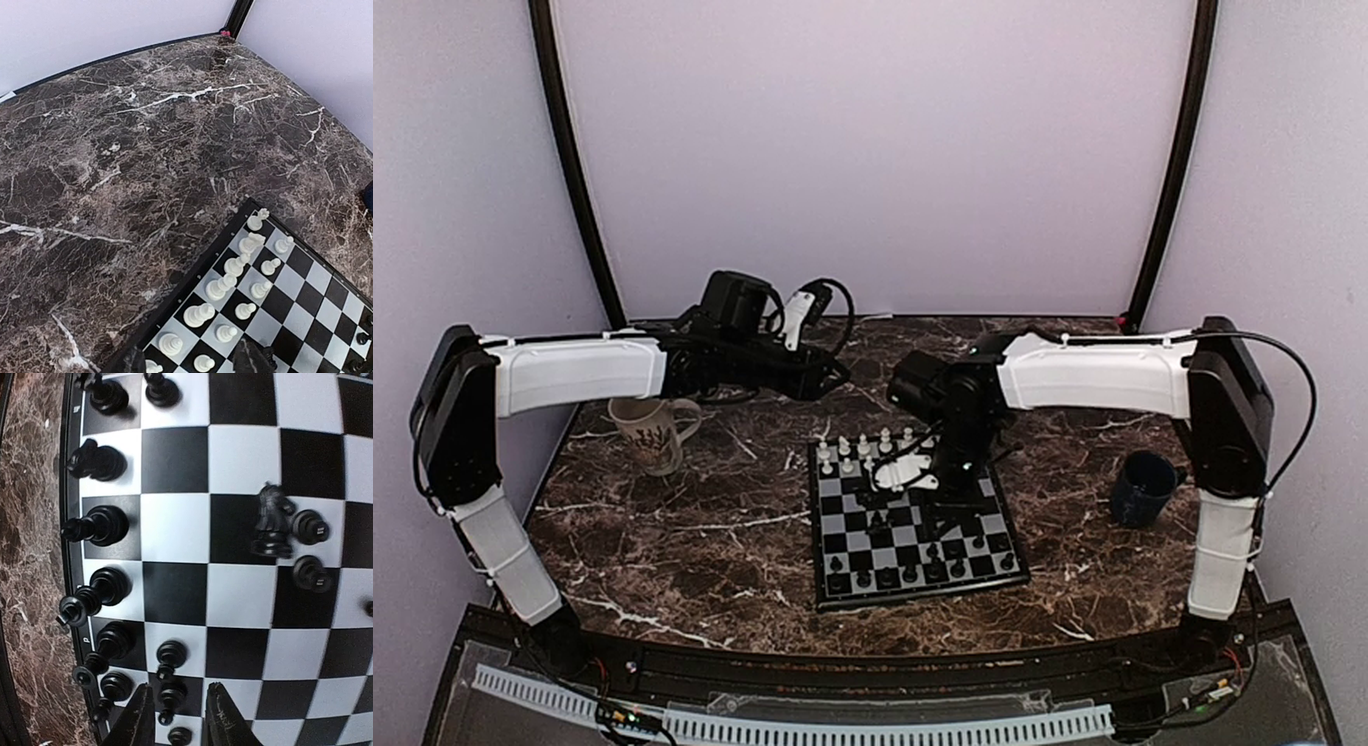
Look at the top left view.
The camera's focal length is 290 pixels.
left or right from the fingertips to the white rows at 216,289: right
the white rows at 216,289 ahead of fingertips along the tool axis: 14.4 cm
